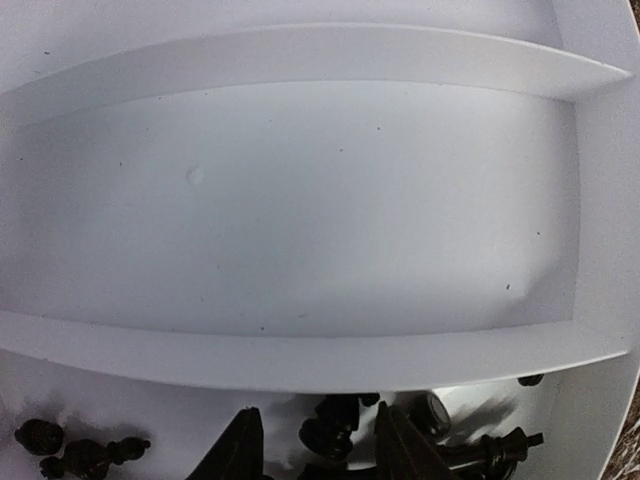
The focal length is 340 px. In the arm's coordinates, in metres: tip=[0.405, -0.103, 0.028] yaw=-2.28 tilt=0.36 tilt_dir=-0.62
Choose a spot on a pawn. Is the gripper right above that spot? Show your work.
Pawn: pixel (41, 437)
Spot straight below the gripper: (319, 423)
Gap right in the image: about -0.123 m
Gap up in the image: about -0.030 m
Image right, in the arm's axes = (cos(yaw), sin(yaw)) = (cos(-2.28), sin(-2.28)) = (-0.651, -0.759)
Image up, in the arm's axes = (-sin(yaw), cos(yaw)) = (0.759, -0.651)
Move = gap right * image right + gap up * image up = -0.123 * (-0.651, -0.759) + (-0.030) * (0.759, -0.651) = (0.057, 0.113) m
Goal = tip + move = (0.405, -0.103) + (0.057, 0.113) = (0.462, 0.010) m
Distance to move = sqrt(0.057^2 + 0.113^2) = 0.127 m
Lined up (within 0.02 m)? 0.127 >= 0.02, so no
